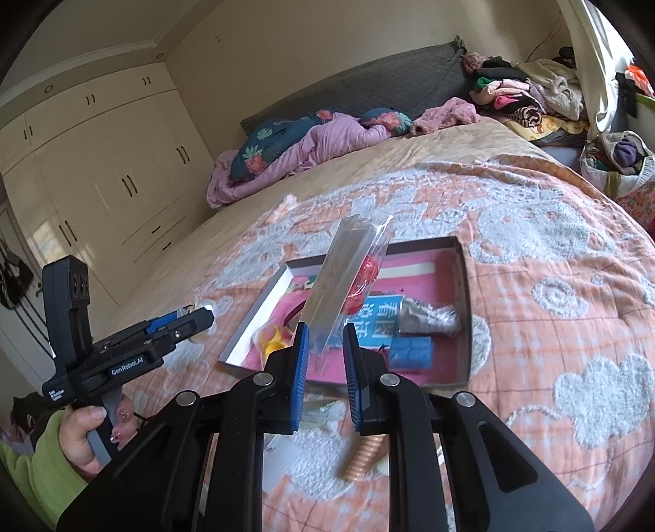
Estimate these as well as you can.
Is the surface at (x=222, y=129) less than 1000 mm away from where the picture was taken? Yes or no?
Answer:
no
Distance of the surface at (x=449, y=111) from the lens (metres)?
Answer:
1.111 m
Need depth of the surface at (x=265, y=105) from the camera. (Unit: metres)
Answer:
2.077 m
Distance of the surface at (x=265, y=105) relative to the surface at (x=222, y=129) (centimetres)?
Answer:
64.7 cm
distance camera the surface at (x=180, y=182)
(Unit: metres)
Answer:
2.272 m
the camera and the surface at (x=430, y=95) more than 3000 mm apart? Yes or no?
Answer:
no
